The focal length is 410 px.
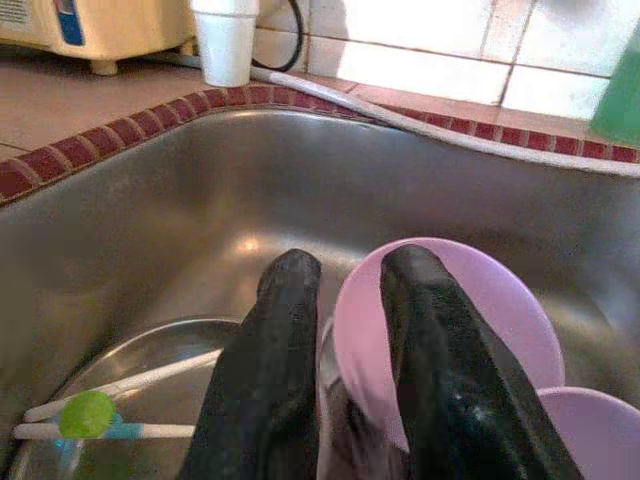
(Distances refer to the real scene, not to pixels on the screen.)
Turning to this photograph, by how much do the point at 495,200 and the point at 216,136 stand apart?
22.7 cm

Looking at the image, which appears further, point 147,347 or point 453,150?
point 453,150

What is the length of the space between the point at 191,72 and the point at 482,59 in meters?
0.267

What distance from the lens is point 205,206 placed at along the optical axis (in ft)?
1.084

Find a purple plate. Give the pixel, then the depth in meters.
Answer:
(505, 312), 0.271 meters

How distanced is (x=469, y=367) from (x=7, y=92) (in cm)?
34.3

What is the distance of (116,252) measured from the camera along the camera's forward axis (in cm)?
25.4

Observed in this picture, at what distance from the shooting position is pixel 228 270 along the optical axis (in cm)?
34.2

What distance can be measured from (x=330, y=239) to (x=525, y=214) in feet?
0.532

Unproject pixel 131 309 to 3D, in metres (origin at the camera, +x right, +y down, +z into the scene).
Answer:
(-0.132, 0.052, 0.277)

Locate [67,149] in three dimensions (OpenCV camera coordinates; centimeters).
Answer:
(-13.9, -4.7, 21.8)

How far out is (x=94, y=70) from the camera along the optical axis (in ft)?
1.087

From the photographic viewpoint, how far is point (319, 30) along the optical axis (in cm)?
39.1

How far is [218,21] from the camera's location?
0.307 metres

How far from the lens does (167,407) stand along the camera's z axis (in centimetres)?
23.0

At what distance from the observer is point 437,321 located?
6.7cm

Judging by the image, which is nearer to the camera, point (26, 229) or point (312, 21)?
point (26, 229)
